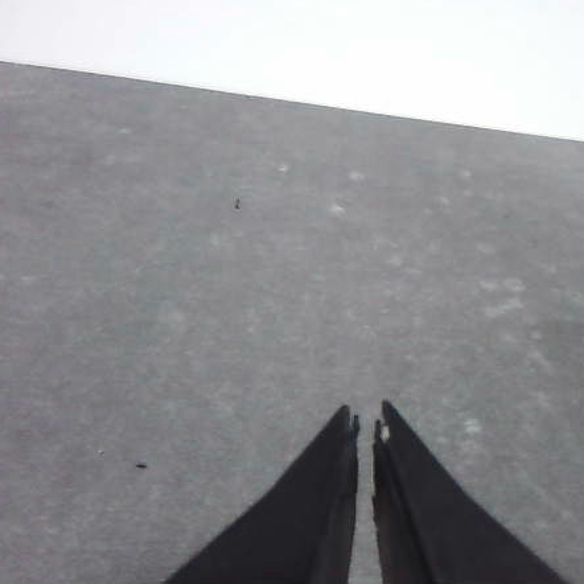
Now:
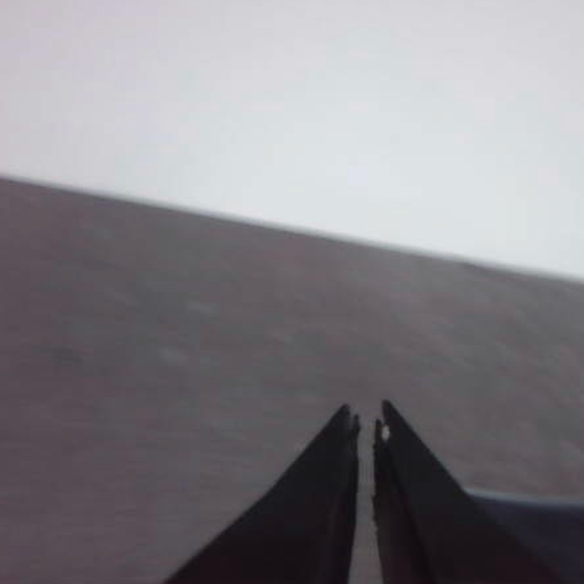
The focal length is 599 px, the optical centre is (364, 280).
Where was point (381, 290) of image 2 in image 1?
[530, 163]
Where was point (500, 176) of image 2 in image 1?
out of view
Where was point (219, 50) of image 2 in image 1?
out of view
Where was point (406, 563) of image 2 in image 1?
on the gripper
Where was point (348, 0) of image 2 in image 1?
out of view
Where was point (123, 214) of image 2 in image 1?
[260, 105]
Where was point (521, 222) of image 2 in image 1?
out of view
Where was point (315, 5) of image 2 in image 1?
out of view
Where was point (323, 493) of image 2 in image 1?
on the gripper
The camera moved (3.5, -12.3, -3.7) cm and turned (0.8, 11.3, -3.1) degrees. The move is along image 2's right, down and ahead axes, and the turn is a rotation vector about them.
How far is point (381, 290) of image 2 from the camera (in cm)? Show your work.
In image 1: (530, 163)
Lens distortion: small
With the camera's turn undone = (530, 163) rotated by (-0.8, -11.3, 3.1) degrees = (413, 181)
Shift in y = 181 − 290 = -109 px
Pixels from centre = 181 − 280 = -99 px
Depth = (focal length × move down − pixels from centre × move ahead) ÷ shift = (599 × (-12.3) − (-99) × (-3.7)) ÷ (-109) = (-7367.7 − 366.3) ÷ (-109) = -7734 ÷ (-109) = 71.0 cm
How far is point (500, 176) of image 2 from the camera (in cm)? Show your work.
In image 1: out of view, so can't triangulate
Estimated depth ≈ 78.6 cm
